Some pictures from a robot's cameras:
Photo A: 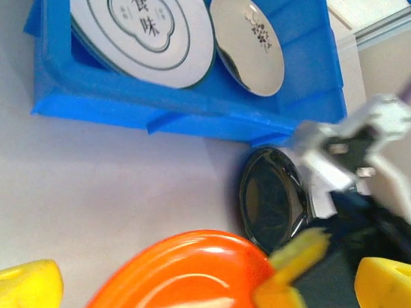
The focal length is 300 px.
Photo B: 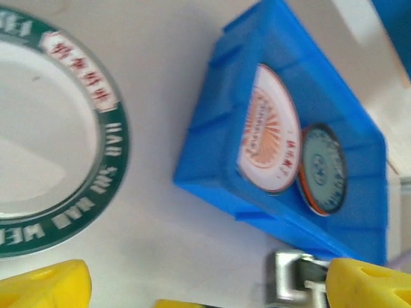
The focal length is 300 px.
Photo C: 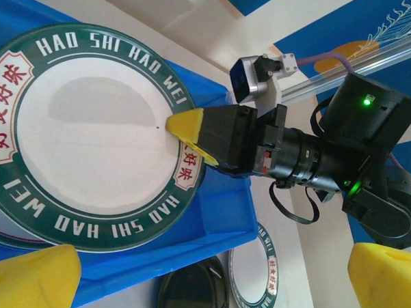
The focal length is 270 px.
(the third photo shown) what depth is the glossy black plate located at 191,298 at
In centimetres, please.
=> 38.1 centimetres
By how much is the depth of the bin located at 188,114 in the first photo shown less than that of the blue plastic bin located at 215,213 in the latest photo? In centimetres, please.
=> 21.0 centimetres
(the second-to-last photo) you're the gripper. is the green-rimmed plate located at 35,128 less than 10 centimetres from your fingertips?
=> no
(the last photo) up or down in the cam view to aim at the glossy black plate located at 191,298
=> down
